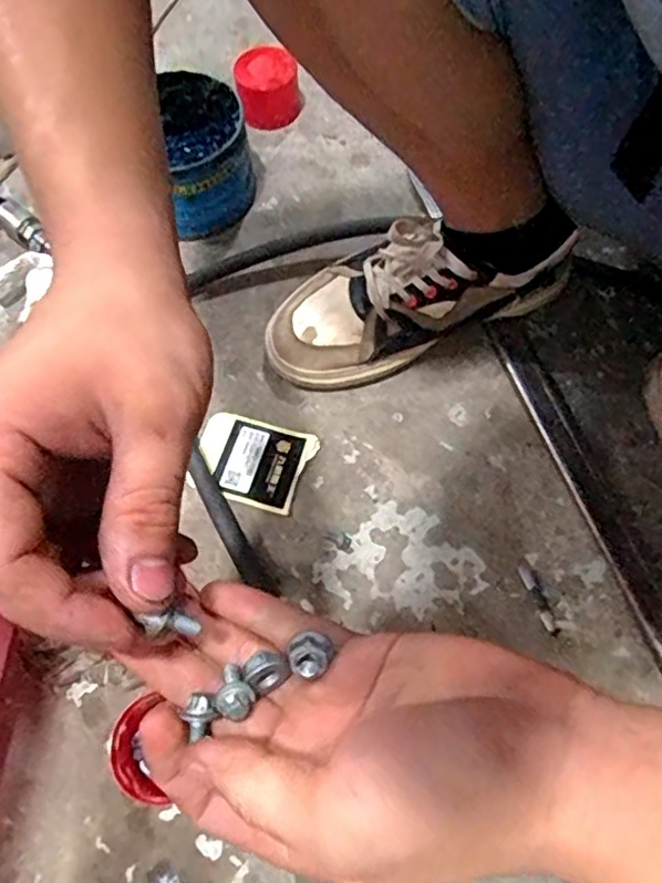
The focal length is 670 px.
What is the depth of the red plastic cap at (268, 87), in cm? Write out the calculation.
Edges: (270, 44), (270, 132)
True size ≈ 9.0 cm
Size in the image = 132 − 44 = 88 px
Distance from the camera = focal length × true size ÷ size in the image = 670 × 9.0 ÷ 88 = 68.5 cm
